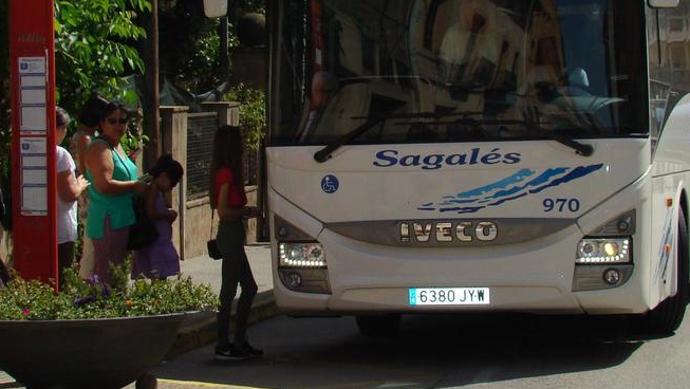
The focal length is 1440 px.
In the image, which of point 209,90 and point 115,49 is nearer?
point 115,49

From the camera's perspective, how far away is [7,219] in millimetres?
11042

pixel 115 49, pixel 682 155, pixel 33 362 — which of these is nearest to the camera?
pixel 33 362

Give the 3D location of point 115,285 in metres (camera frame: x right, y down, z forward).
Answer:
(-1.33, 0.53, 8.40)

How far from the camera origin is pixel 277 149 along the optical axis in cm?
974

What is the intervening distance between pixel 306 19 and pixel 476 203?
1694 millimetres

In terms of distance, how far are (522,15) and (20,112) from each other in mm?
3268

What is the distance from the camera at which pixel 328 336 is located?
12.0 meters

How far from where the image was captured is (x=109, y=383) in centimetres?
801

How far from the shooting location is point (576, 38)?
366 inches

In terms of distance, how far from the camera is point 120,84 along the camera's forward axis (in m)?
14.5

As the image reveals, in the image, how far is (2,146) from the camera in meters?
13.0

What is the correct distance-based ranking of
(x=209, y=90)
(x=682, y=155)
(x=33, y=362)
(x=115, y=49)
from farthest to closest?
(x=209, y=90) > (x=115, y=49) > (x=682, y=155) > (x=33, y=362)

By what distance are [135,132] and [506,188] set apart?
7.48m

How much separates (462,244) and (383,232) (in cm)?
53

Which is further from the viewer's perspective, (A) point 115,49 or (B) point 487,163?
(A) point 115,49

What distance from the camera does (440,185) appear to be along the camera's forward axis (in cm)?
940

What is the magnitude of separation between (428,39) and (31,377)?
337 cm

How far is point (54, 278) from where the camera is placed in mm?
8985

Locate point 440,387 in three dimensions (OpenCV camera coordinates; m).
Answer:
(0.61, 1.23, 9.16)

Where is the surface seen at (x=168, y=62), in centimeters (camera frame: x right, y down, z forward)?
(-296, -221, 2408)

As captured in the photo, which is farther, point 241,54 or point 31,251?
point 241,54

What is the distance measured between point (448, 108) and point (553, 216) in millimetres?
981
